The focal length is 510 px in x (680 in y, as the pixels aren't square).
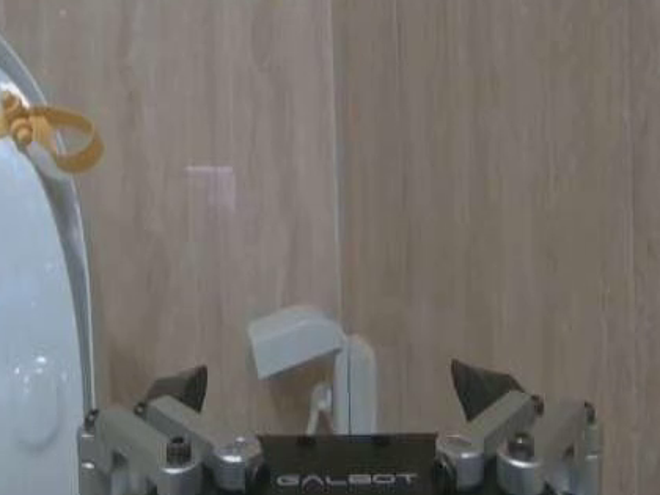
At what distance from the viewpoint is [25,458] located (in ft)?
1.153

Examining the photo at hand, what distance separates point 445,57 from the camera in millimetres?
458

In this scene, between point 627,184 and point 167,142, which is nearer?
point 627,184

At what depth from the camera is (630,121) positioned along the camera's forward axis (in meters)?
0.261

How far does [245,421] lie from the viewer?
0.725 m

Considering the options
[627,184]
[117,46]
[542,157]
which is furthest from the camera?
[117,46]

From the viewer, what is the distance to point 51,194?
1.311ft

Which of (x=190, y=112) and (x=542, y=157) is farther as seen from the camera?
(x=190, y=112)

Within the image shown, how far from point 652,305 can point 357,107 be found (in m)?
0.504

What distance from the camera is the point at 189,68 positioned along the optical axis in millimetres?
718

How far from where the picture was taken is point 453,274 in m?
0.457

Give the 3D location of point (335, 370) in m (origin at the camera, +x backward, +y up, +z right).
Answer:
(-0.651, -0.116, 0.006)

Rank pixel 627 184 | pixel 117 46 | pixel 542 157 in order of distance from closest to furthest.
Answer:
pixel 627 184
pixel 542 157
pixel 117 46

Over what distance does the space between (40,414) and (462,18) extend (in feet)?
1.318

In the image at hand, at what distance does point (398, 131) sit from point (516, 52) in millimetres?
224

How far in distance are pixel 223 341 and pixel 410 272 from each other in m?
0.301

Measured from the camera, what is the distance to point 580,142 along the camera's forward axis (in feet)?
0.969

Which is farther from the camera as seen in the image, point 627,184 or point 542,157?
point 542,157

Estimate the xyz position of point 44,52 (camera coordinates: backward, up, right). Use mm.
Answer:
(-671, 200, -391)

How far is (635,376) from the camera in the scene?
264 millimetres

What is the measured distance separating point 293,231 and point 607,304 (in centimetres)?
50.7

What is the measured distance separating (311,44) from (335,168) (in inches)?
5.76

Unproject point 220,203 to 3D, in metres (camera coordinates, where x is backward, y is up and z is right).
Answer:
(-0.720, 0.048, -0.157)
